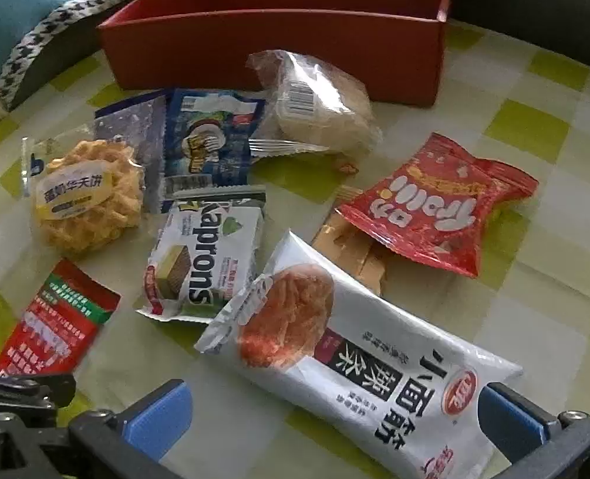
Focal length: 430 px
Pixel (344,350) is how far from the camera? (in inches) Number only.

7.0

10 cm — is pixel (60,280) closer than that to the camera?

No.

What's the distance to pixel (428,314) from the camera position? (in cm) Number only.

20.2

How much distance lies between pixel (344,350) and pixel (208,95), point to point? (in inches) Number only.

8.1

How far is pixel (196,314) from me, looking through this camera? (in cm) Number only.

21.2

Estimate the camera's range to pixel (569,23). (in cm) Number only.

31.9

